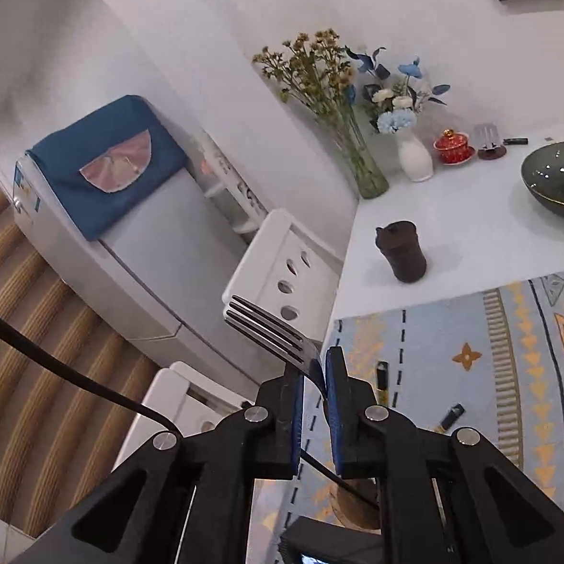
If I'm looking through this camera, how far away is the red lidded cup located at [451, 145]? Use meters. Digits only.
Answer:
0.674
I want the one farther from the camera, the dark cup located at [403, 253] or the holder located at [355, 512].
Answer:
dark cup
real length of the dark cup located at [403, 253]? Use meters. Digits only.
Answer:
0.115
